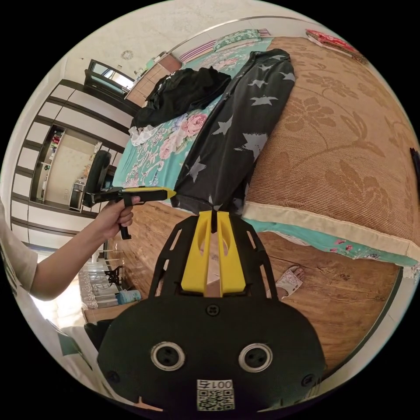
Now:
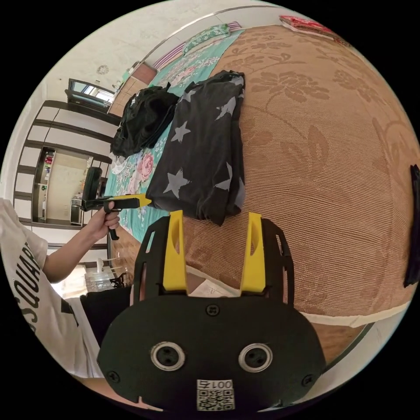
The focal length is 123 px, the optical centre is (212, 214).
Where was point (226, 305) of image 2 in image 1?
on the gripper
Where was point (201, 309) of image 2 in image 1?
on the gripper
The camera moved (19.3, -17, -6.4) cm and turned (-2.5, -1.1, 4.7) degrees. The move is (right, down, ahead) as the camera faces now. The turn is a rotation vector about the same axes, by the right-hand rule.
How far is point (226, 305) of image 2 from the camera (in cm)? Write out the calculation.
In image 1: it moves with the camera, so can't triangulate
Estimated depth ≈ 4.6 cm
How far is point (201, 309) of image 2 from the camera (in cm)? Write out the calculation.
In image 1: it moves with the camera, so can't triangulate
Estimated depth ≈ 4.4 cm
